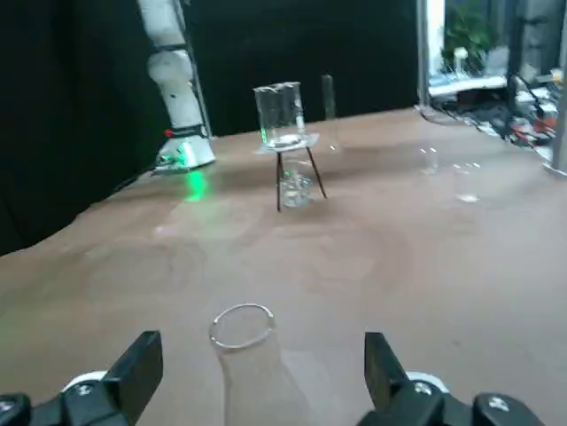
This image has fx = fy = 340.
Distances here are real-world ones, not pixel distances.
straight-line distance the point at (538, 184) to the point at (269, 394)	64 centimetres
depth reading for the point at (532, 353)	31 centimetres
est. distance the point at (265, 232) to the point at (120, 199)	61 centimetres
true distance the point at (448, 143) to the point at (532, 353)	84 centimetres
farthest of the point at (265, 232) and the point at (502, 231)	the point at (265, 232)
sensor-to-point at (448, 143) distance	102 centimetres
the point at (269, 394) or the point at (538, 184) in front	the point at (269, 394)
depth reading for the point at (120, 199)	103 centimetres
